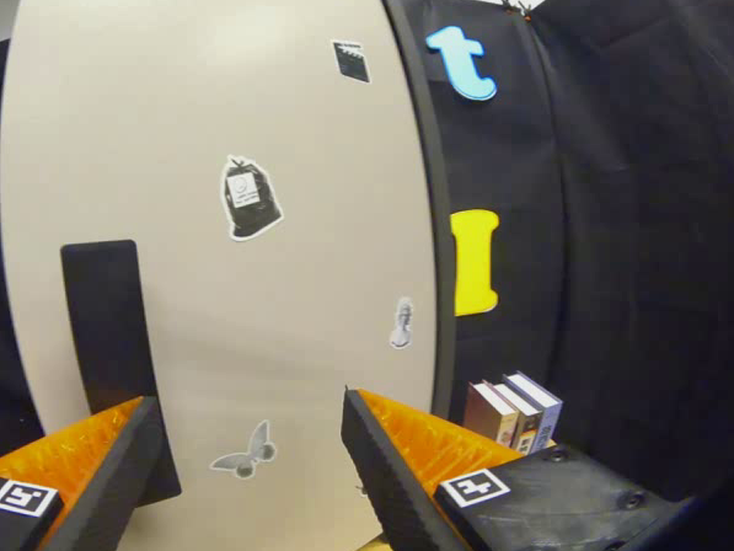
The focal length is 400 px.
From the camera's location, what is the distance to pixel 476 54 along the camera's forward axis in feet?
3.243

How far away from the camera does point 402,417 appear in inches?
5.16

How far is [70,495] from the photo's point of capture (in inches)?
2.56

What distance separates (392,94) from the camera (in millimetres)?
333

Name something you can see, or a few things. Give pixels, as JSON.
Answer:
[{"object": "black handle", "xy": [107, 348]}]

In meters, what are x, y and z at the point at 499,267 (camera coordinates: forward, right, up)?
(1.060, 0.375, 0.013)

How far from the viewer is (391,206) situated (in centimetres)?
32.1

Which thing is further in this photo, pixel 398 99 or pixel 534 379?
pixel 534 379

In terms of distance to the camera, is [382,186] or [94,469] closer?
[94,469]

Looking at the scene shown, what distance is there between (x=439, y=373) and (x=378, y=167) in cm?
24.5

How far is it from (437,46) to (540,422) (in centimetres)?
106.0

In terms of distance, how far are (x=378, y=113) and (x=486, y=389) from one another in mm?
581

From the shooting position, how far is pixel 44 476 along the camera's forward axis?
6.7 cm

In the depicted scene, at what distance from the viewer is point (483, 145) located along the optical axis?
1013mm

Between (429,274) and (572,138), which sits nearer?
(429,274)

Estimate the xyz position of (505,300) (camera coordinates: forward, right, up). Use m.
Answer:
(1.078, 0.402, -0.090)

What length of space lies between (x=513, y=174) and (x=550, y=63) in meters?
0.474

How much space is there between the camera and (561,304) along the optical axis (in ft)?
3.664
